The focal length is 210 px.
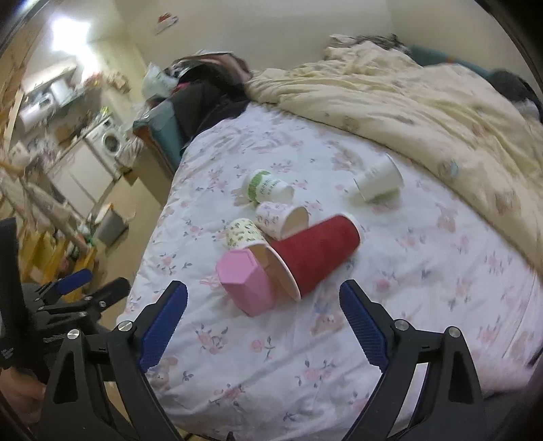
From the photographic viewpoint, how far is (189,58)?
1.03 meters

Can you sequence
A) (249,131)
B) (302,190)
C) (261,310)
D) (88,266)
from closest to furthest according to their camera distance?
1. (261,310)
2. (302,190)
3. (249,131)
4. (88,266)

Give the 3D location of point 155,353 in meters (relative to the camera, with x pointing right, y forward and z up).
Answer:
(-0.047, 0.069, -0.055)

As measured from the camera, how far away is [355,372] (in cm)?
18.4

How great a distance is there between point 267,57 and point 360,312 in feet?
5.40

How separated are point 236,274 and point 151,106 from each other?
99.0 cm

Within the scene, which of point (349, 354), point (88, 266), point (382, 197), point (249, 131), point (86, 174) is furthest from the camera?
point (86, 174)

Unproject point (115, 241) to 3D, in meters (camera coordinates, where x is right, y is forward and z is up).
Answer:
(-1.191, 1.377, -0.124)

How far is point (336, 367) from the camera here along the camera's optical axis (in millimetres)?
197

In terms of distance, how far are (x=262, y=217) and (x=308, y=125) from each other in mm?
421

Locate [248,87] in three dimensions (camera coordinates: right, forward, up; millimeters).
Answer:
(-72, 906, 710)

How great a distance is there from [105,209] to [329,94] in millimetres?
2239

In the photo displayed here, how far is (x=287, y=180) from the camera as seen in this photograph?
1.508 feet

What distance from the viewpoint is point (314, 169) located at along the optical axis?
18.20 inches

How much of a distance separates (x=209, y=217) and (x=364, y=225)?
1.026ft

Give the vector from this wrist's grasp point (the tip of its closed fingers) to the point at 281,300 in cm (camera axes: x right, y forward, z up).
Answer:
(2.5, 16.1, -7.3)

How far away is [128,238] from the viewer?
1.34 meters

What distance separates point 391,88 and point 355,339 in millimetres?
812

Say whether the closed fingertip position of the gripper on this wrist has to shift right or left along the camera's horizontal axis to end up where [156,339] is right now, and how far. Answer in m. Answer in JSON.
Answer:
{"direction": "left", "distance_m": 0.048}

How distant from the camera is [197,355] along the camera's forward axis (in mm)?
251

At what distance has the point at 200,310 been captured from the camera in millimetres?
304

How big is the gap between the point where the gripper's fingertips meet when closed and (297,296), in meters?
0.14

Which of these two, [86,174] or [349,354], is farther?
[86,174]

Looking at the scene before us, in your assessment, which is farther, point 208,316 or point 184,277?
point 184,277

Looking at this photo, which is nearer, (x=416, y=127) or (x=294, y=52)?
(x=416, y=127)

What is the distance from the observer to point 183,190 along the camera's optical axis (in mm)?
524

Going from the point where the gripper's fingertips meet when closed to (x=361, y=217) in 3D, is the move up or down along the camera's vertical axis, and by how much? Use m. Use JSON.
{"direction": "up", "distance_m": 0.050}
